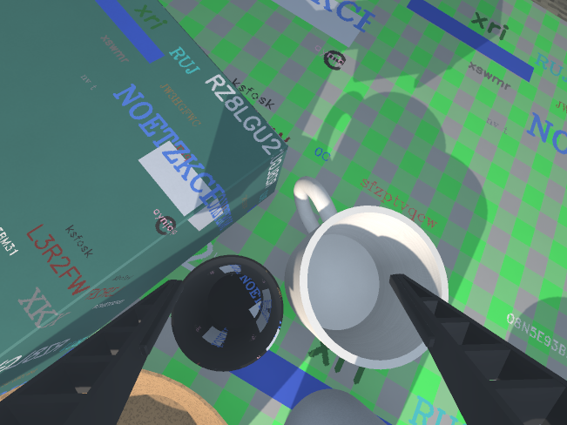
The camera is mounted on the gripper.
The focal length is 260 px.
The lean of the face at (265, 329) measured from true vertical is 8°.
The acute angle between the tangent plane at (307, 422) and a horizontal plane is 86°.
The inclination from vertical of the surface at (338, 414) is 4°.
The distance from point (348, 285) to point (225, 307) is 89 mm.
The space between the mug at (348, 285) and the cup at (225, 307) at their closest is 8 mm.
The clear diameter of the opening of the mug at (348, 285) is 71 mm.
